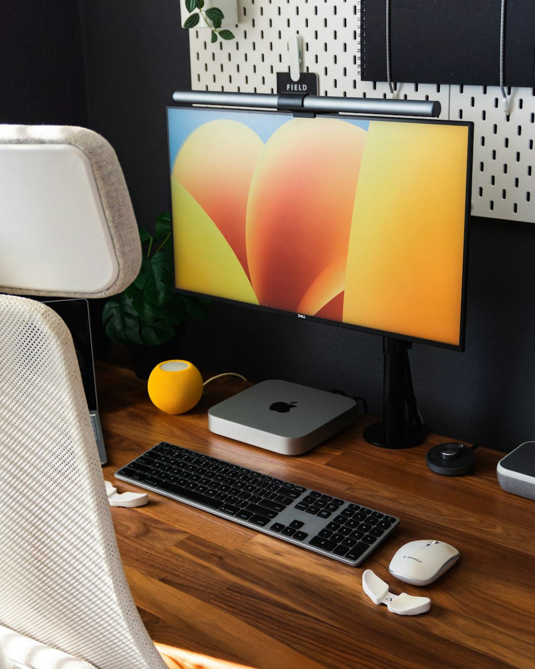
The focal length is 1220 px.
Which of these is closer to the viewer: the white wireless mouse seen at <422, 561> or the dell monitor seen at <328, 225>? white wireless mouse
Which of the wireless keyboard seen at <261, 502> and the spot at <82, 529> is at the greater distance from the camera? wireless keyboard seen at <261, 502>
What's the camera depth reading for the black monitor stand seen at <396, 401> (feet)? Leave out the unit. 6.4
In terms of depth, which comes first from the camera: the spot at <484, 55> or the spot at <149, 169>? spot at <484, 55>
